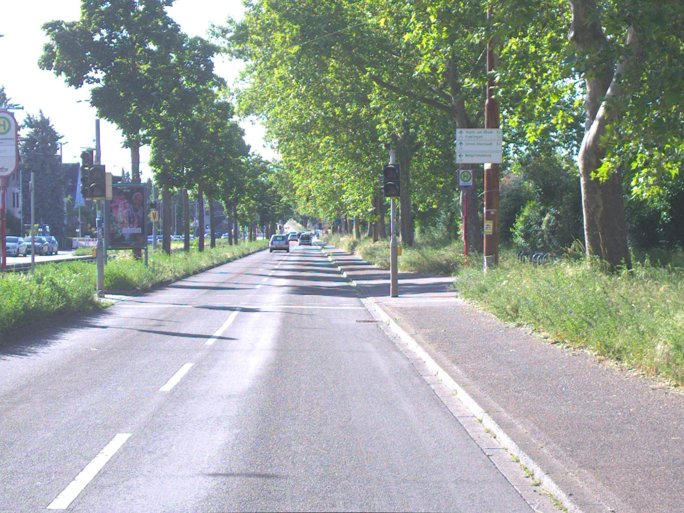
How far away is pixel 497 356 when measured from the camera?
16.4 m

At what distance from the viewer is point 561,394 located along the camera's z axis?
42.0 ft

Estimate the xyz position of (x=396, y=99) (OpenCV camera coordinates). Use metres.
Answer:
(1.96, -5.61, 52.60)

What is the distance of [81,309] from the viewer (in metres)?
25.3

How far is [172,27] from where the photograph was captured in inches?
1852

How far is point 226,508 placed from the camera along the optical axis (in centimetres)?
800

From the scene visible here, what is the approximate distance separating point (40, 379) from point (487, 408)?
493 centimetres

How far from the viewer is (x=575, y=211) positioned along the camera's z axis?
58.2 meters

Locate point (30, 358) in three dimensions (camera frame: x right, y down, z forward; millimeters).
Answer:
(-3660, 1197, 17167)

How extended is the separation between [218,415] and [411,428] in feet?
5.34

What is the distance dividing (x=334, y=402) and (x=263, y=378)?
2.11m

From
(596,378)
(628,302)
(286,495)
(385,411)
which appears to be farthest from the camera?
(628,302)

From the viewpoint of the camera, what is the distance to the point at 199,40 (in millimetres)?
48821

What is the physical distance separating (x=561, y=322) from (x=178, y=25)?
31047 millimetres

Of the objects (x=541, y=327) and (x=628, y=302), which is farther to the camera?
(x=541, y=327)

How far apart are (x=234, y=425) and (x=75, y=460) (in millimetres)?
1917

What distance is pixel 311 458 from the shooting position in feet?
32.5

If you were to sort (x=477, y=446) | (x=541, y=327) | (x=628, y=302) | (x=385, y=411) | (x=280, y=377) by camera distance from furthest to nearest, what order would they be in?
(x=541, y=327), (x=628, y=302), (x=280, y=377), (x=385, y=411), (x=477, y=446)

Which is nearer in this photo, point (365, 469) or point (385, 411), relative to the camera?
point (365, 469)

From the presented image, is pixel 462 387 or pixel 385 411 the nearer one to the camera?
pixel 385 411

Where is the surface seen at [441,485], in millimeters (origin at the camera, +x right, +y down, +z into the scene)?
(611, 1394, 8975)

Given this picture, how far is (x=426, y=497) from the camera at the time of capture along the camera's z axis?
8.53 m

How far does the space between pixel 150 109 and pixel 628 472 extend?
39177 millimetres
